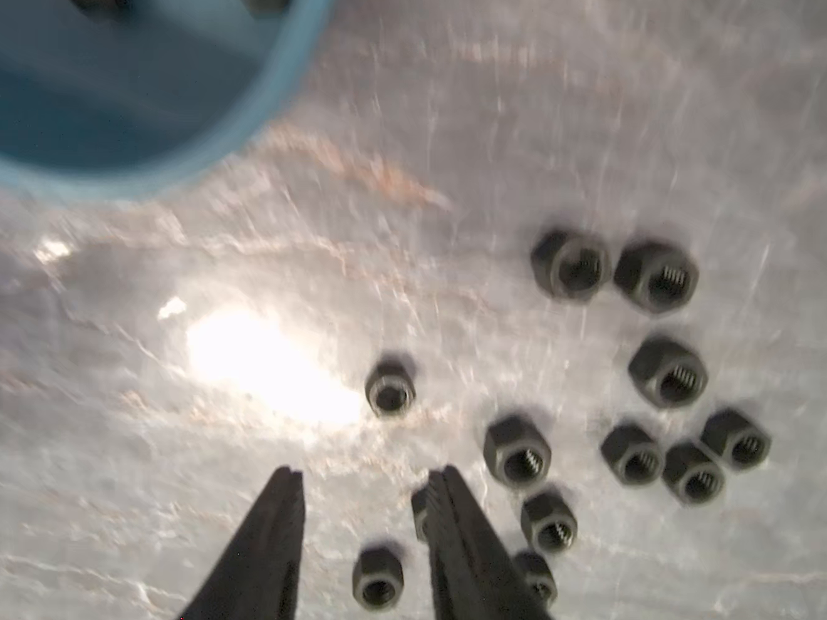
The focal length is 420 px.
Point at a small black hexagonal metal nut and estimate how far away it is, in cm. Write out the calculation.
Pixel: (515, 446)
Edges: (488, 466), (544, 439)
Span in pixels = √((544 - 488)² + (466 - 439)²) = 62 px
Real span ≈ 2.5 cm
Depth = focal length × real span / span in pixels = 420 × 2.5 / 62 = 16.9 cm
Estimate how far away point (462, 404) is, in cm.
17.8
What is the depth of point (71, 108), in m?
0.138
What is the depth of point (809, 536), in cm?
20.7
